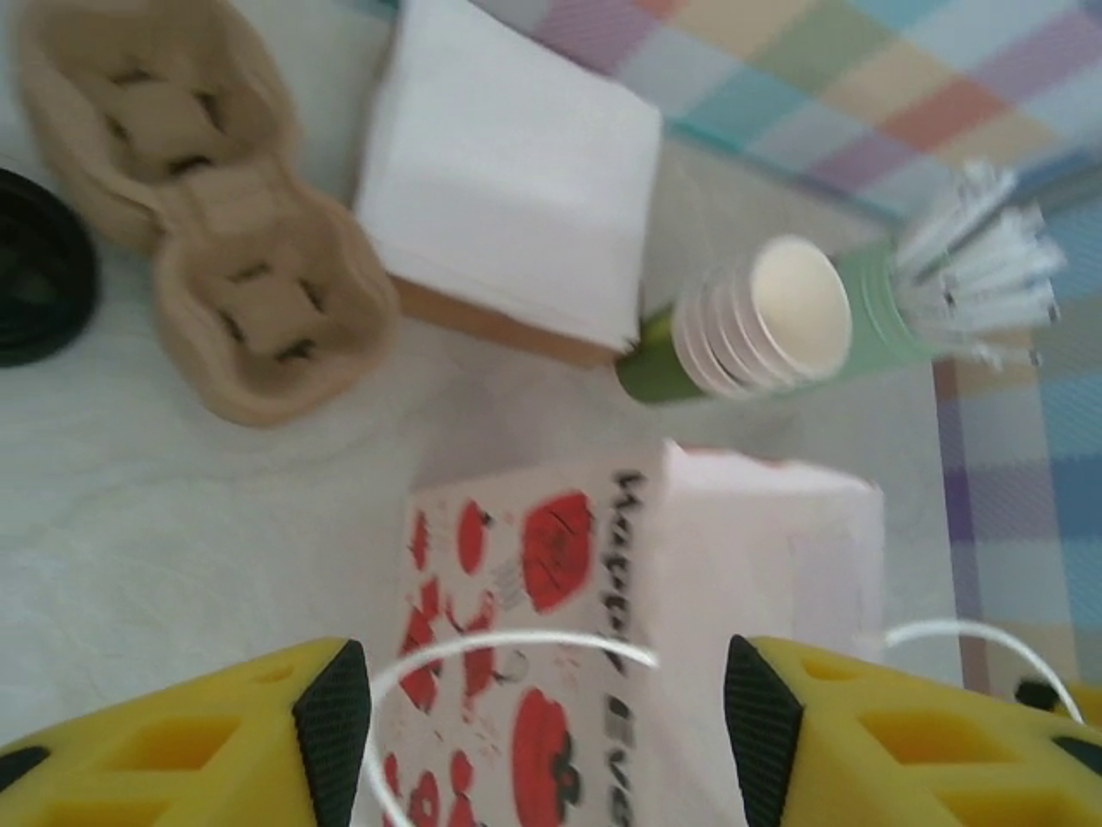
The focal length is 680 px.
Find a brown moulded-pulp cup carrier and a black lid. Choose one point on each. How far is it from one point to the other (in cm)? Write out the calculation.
Brown moulded-pulp cup carrier: pixel (159, 102), depth ≈ 35.2 cm
Black lid: pixel (47, 254), depth ≈ 33.5 cm
Difference in the image plane ≈ 9.6 cm
Depth difference = 35.2 − 33.5 = 1.7 cm
Straight-line distance = √(difference in the image plane² + depth difference²) = √(9.6² + 1.7²) = 9.7 cm
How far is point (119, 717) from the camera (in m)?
0.07
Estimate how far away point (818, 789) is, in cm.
6.5
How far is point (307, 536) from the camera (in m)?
0.41
